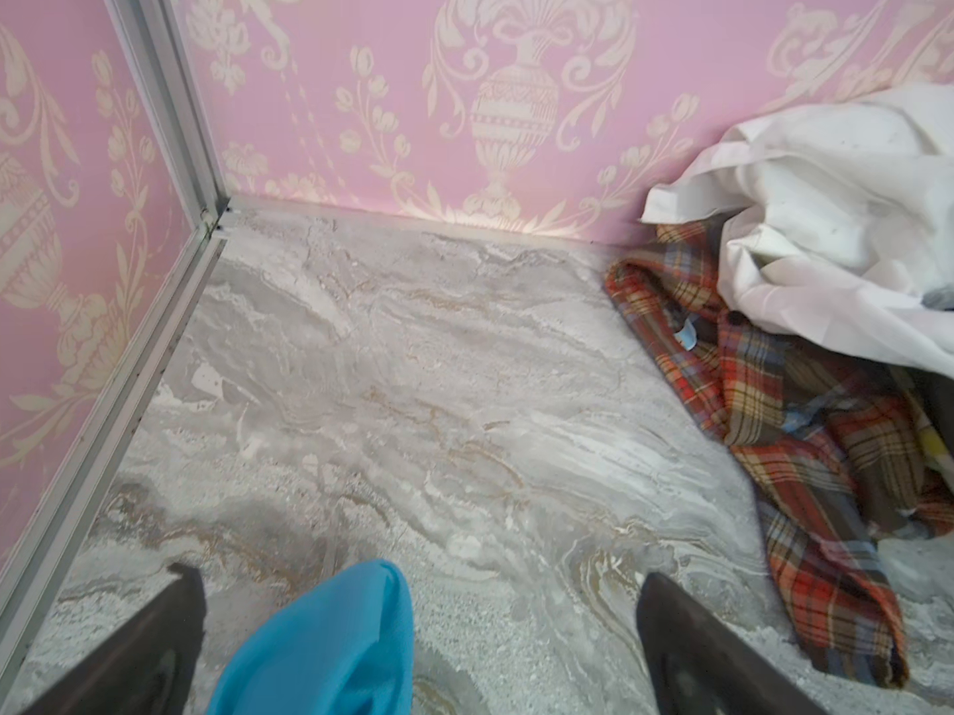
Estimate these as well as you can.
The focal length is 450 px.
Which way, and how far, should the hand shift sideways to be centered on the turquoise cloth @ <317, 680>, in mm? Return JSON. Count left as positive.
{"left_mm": 41}
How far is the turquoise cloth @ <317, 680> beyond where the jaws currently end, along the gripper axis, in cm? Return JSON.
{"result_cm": 4.4}
